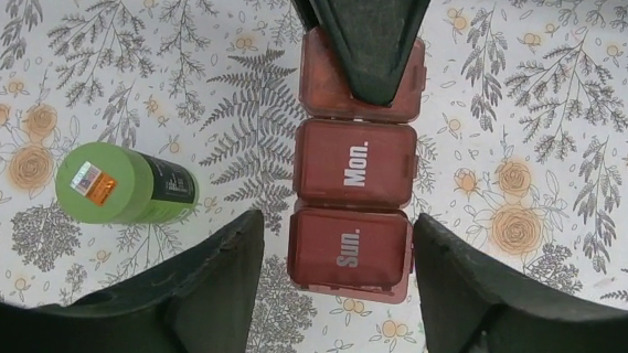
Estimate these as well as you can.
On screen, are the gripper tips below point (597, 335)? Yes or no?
No
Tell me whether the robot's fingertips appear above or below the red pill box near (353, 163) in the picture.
Below
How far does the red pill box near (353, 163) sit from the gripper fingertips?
About 0.9 inches
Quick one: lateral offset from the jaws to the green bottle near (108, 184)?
Left: 5.4 inches
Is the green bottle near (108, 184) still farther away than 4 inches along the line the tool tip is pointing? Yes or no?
No
